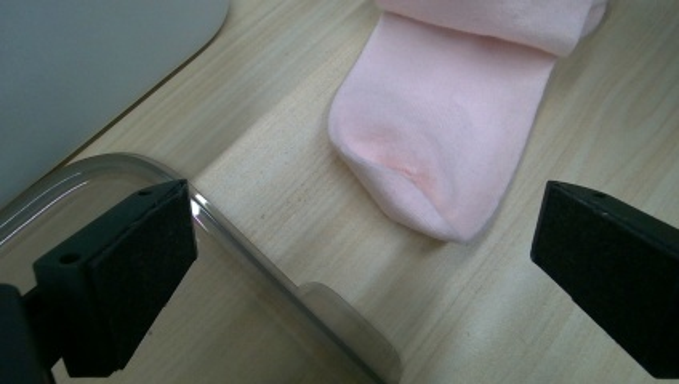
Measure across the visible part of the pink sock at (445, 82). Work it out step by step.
Actual span ≈ 8.3 cm
Endpoints: (368, 40), (529, 129)
Span in the image = √((529 - 368)² + (129 - 40)²) = 184 px
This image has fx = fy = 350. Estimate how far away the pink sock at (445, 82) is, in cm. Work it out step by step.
Distance = focal length × actual span / span in the image = 350 × 8.3 / 184 = 15.8 cm
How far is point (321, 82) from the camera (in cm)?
15.4
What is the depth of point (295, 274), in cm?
12.8
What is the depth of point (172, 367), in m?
0.117
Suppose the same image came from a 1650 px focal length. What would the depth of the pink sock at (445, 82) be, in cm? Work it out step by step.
Distance = focal length × actual span / span in the image = 1650 × 8.3 / 184 = 74.4 cm
